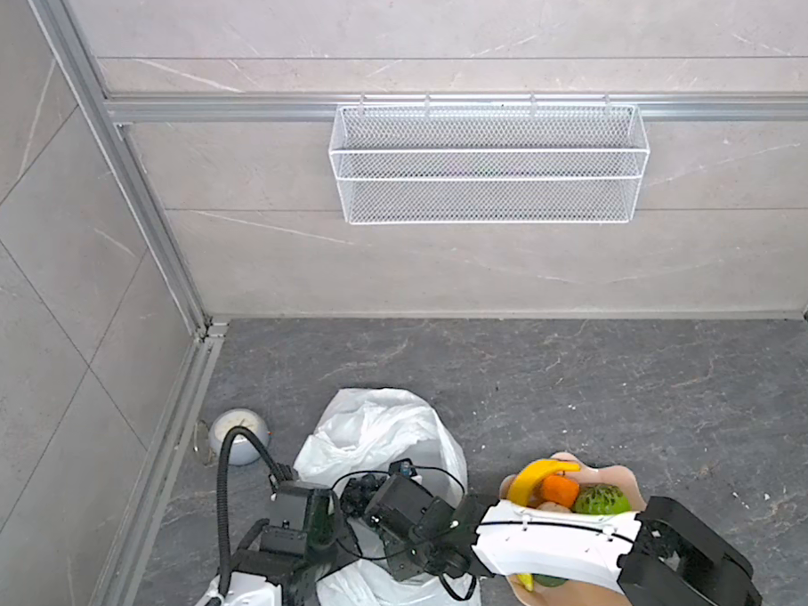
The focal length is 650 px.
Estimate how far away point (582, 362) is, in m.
1.166
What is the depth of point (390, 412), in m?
0.860
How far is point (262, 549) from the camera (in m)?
0.694
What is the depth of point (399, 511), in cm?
71.8
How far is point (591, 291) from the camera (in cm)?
123.4
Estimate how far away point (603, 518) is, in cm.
59.2
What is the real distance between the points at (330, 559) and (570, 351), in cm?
59.7
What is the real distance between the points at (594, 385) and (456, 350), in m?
0.255
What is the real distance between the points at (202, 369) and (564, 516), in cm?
82.6
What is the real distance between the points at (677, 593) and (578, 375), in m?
0.648
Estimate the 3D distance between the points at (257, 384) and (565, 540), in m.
0.725
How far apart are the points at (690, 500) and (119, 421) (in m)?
0.896
